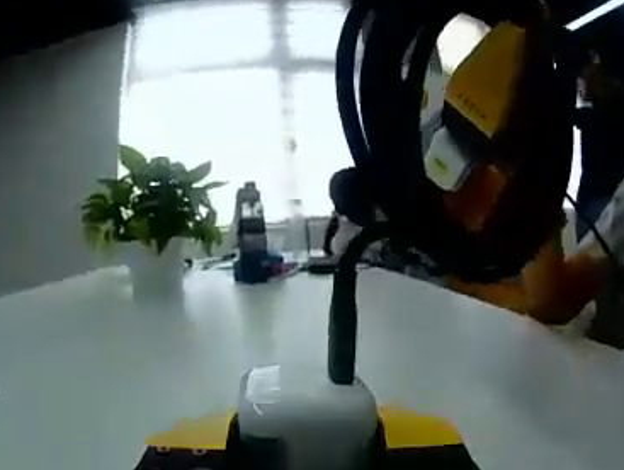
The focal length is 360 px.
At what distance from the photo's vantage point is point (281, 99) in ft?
7.885

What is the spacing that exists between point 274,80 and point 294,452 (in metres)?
2.588

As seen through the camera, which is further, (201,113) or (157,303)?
(201,113)

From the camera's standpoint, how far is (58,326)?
48.8 cm

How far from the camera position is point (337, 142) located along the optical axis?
249.2cm

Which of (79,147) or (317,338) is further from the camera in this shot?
(79,147)

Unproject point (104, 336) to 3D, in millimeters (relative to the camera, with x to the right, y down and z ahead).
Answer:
(-295, 143, 439)

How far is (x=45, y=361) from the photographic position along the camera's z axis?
12.68 inches

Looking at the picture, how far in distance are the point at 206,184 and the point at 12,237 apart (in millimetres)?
2173

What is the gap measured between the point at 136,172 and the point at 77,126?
6.123ft

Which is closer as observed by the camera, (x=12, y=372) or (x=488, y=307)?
(x=12, y=372)

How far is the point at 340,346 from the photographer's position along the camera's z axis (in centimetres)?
10.1

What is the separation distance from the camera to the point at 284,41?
2.379m

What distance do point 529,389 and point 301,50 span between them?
2.647 meters

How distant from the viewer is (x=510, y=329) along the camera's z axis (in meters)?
0.361

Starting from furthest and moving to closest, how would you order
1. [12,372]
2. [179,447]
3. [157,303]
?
[157,303] → [12,372] → [179,447]

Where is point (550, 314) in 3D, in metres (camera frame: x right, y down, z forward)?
(0.297, 0.095, 0.370)

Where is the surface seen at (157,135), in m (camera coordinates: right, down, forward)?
(-1.047, -0.686, 2.233)

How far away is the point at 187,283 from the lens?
938mm

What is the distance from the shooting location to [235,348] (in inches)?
15.40

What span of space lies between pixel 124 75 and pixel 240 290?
2.163 metres

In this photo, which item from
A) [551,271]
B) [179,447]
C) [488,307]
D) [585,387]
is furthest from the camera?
[488,307]

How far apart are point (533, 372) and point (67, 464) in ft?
1.158
